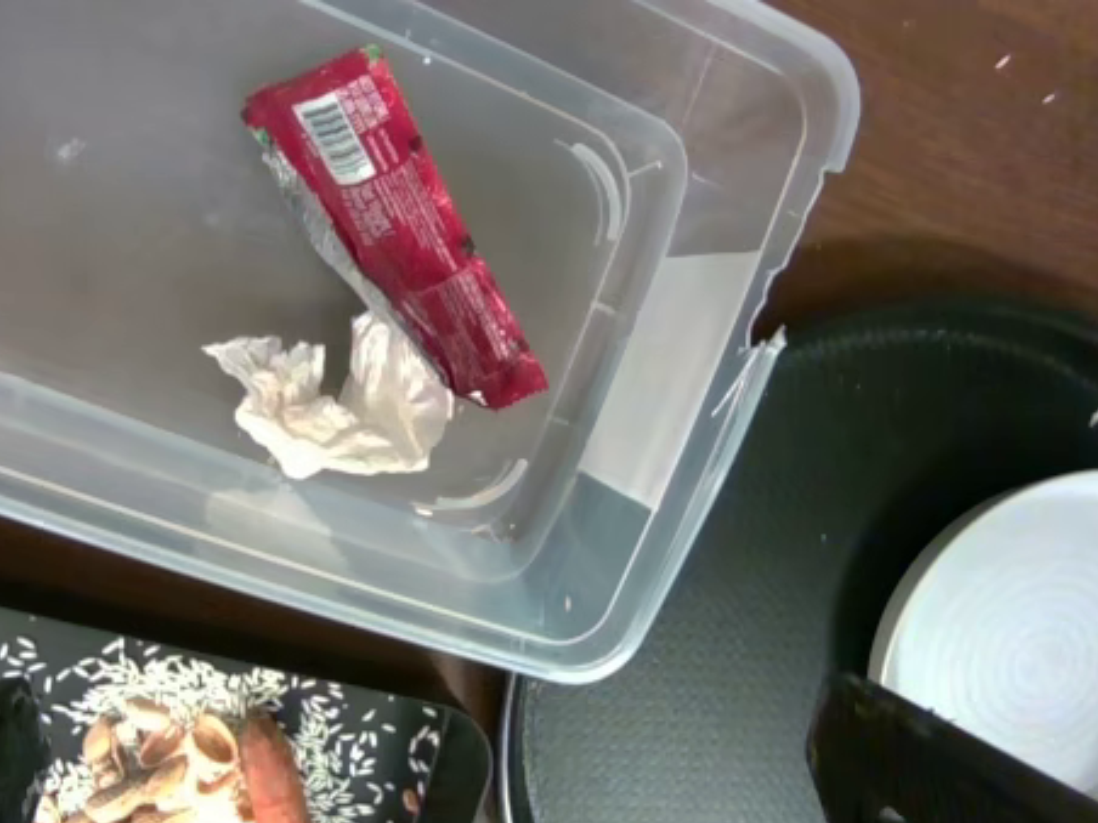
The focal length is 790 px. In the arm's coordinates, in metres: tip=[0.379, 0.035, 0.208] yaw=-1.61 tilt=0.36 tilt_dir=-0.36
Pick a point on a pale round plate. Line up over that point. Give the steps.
Pale round plate: at (1045, 627)
Where the gripper would land: (369, 475)
Offset right in the picture ≈ 0.307 m
Offset up in the picture ≈ -0.078 m
Picture right, in the arm's axes = (cos(yaw), sin(yaw)) = (cos(-1.61), sin(-1.61)) = (-0.039, -0.999)
Picture up, in the arm's axes = (-sin(yaw), cos(yaw)) = (0.999, -0.039)
Move = offset right · picture right + offset up · picture up = 0.307 · (-0.039, -0.999) + (-0.078) · (0.999, -0.039) = (-0.090, -0.304) m
Target = tip + move = (0.379, 0.035) + (-0.090, -0.304) = (0.289, -0.269) m
Distance to move = √((-0.090)² + (-0.304)²) = 0.317 m
Lined up before the move (within 0.02 m)? 0.317 ≥ 0.02, so no
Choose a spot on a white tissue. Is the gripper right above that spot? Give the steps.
White tissue: at (365, 435)
Where the gripper would land: (369, 475)
Offset right in the picture ≈ -0.001 m
Offset up in the picture ≈ 0.014 m
Picture right, in the arm's axes = (cos(yaw), sin(yaw)) = (cos(-1.61), sin(-1.61)) = (-0.039, -0.999)
Picture up, in the arm's axes = (-sin(yaw), cos(yaw)) = (0.999, -0.039)
Move = offset right · picture right + offset up · picture up = -0.001 · (-0.039, -0.999) + 0.014 · (0.999, -0.039) = (0.014, 0.000) m
Target = tip + move = (0.379, 0.035) + (0.014, 0.000) = (0.393, 0.035) m
Distance to move = √(0.014² + 0.000²) = 0.014 m
Lined up (within 0.02 m)? 0.014 < 0.02, so yes
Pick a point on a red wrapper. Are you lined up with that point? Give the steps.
Red wrapper: at (331, 122)
Where the gripper would land: (369, 475)
Offset right in the picture ≈ -0.013 m
Offset up in the picture ≈ 0.122 m
Picture right, in the arm's axes = (cos(yaw), sin(yaw)) = (cos(-1.61), sin(-1.61)) = (-0.039, -0.999)
Picture up, in the arm's axes = (-sin(yaw), cos(yaw)) = (0.999, -0.039)
Move = offset right · picture right + offset up · picture up = -0.013 · (-0.039, -0.999) + 0.122 · (0.999, -0.039) = (0.122, 0.008) m
Target = tip + move = (0.379, 0.035) + (0.122, 0.008) = (0.501, 0.043) m
Distance to move = √(0.122² + 0.008²) = 0.122 m
Lined up (within 0.02 m)? 0.122 ≥ 0.02, so no
